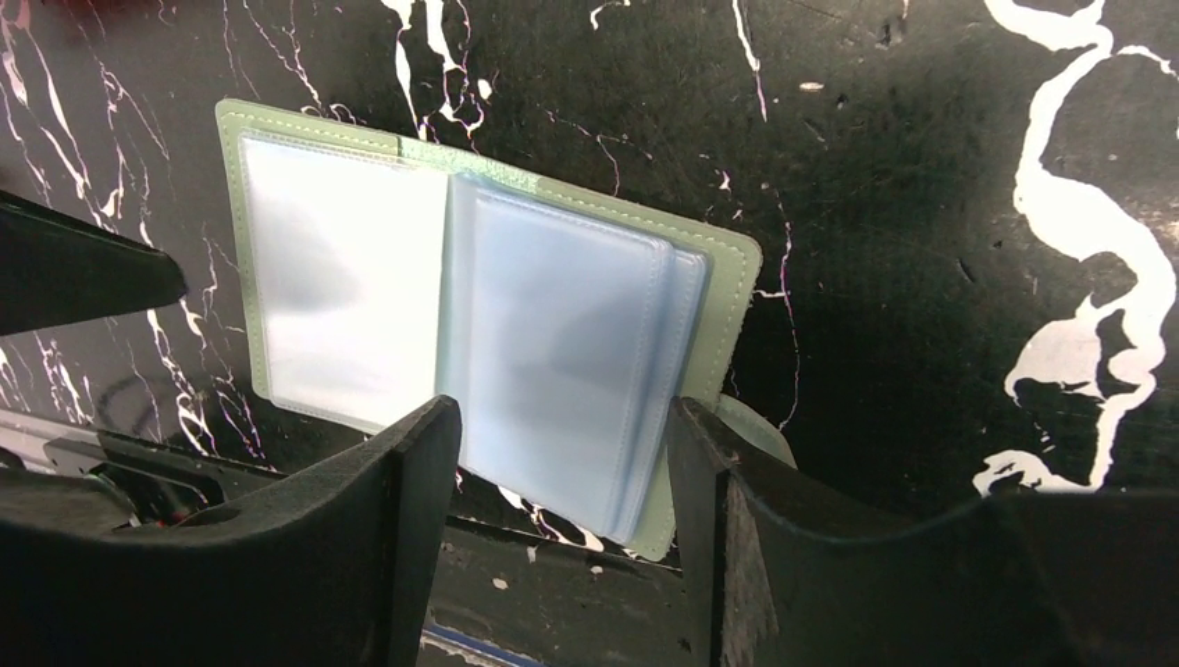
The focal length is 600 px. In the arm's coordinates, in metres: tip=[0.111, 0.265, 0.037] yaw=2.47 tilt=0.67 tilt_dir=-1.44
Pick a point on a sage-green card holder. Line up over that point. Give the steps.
Sage-green card holder: at (452, 277)
Where the gripper would land: (587, 385)
Error right in the picture ≈ -0.044 m
Error up in the picture ≈ 0.022 m
Picture right, in the arm's axes = (cos(yaw), sin(yaw)) = (cos(2.47), sin(2.47)) = (-0.783, 0.622)
Picture up, in the arm's axes = (-sin(yaw), cos(yaw)) = (-0.622, -0.783)
Move = error right × picture right + error up × picture up = -0.044 × (-0.783, 0.622) + 0.022 × (-0.622, -0.783) = (0.021, -0.045) m
Target = tip + move = (0.111, 0.265) + (0.021, -0.045) = (0.132, 0.220) m
Distance to move = √(0.021² + (-0.045)²) = 0.050 m
Lined up before moving (within 0.02 m)? 0.050 ≥ 0.02, so no
